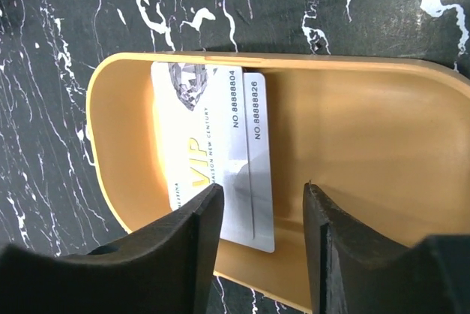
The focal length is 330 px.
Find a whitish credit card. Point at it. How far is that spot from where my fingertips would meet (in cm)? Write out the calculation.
Where the fingertips would meet: at (260, 190), depth ≈ 14.9 cm
Whitish credit card: at (262, 243), depth ≈ 15.4 cm
Ahead = object depth - fingertip depth = 15.4 - 14.9 = 0.5 cm
Right of the fingertips ≈ 0.1 cm
Down from the fingertips ≈ 2.5 cm
Straight-line distance = √(ahead² + right² + down²) = √(0.5² + 0.1² + 2.5²) = 2.6 cm
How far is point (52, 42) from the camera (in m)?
0.23
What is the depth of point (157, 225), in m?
0.09
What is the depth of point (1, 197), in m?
0.36
